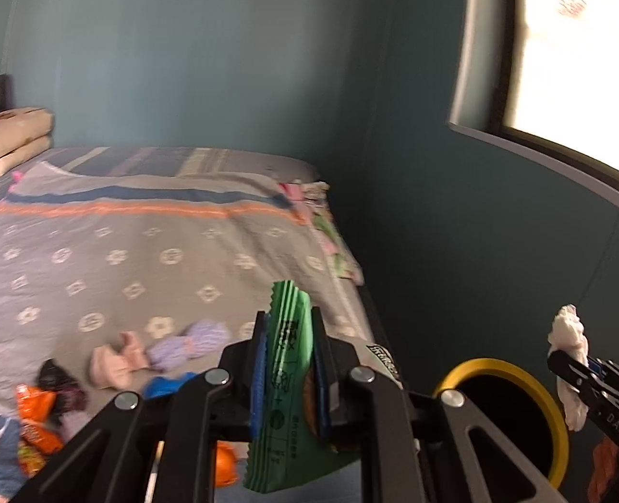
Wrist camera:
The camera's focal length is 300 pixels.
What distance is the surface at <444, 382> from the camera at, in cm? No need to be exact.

35 cm

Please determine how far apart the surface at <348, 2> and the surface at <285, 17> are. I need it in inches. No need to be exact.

15 in

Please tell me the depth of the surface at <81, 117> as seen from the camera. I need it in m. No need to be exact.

1.31 m

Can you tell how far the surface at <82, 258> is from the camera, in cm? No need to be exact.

51 cm

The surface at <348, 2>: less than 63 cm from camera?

No

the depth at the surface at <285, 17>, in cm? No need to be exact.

123 cm

